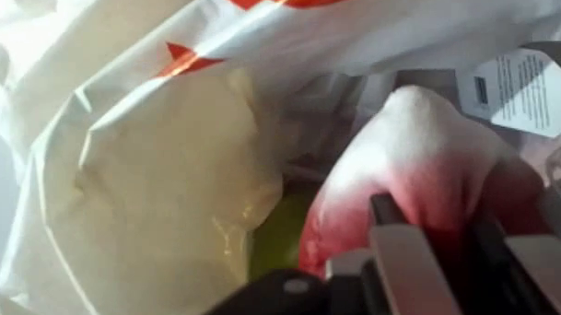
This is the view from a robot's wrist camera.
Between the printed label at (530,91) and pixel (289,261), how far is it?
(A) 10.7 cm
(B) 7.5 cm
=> (A)
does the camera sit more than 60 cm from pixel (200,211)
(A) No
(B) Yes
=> (A)
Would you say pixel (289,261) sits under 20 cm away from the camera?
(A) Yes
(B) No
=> (B)
